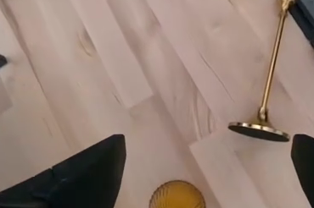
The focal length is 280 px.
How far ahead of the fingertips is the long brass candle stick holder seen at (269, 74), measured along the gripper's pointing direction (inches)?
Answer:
9.0
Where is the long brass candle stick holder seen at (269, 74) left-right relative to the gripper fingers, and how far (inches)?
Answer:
right by 3.5
